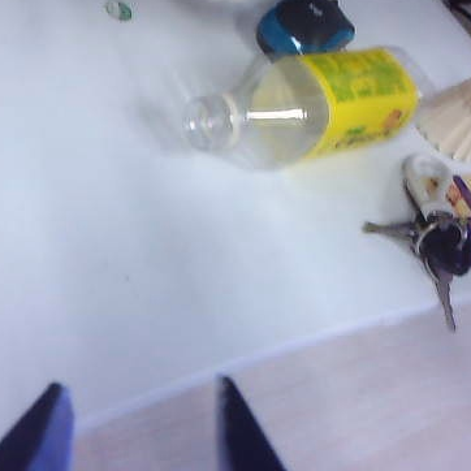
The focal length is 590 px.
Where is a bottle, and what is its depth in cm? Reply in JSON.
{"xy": [297, 107], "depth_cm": 32.6}
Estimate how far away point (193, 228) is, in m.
0.31
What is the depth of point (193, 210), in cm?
31.7
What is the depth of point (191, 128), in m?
0.32
